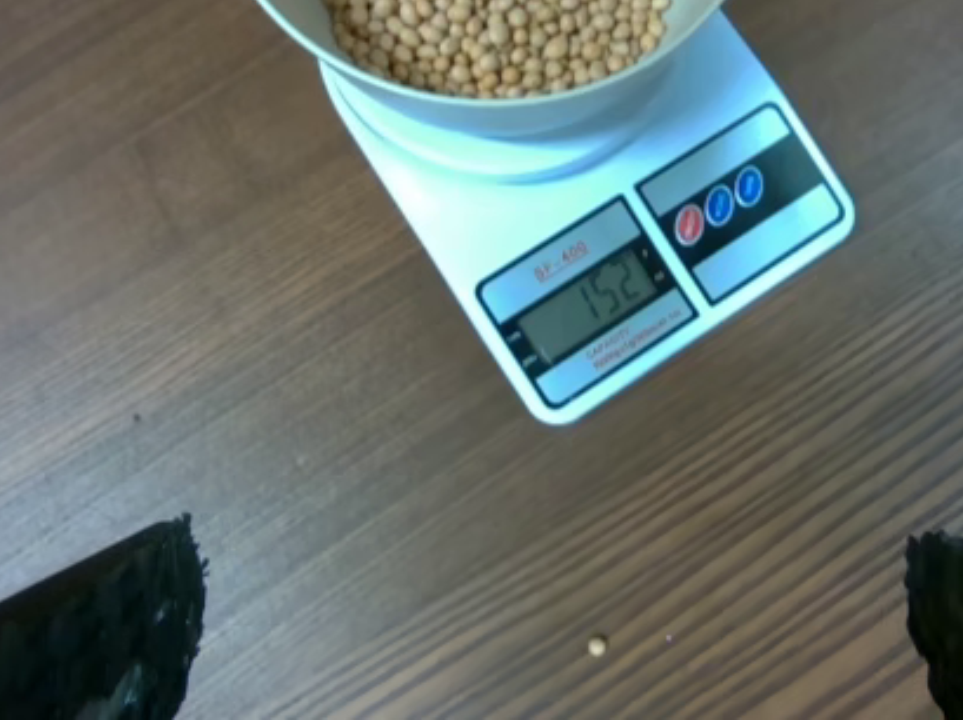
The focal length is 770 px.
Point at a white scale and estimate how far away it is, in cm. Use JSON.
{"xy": [610, 234], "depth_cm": 29.1}
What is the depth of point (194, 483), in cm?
28.9
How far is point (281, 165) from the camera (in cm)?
31.2
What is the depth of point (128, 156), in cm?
31.0
